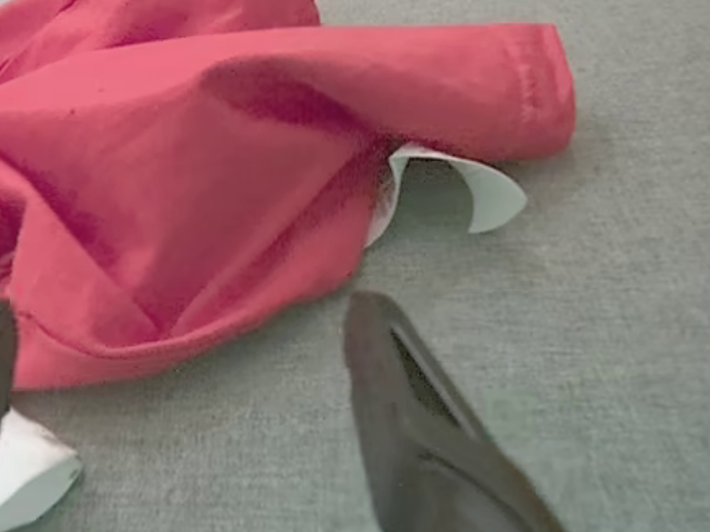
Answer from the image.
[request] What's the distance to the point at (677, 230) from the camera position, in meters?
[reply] Around 0.210 m.
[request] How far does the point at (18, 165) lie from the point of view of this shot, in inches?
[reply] Around 7.5 in.
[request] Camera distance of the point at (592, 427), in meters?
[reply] Around 0.169 m.
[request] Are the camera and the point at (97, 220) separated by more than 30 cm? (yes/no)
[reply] No.
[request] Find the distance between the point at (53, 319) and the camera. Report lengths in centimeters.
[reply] Around 17.0 cm.
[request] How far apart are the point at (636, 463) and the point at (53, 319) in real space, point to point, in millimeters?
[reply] Around 119 mm.
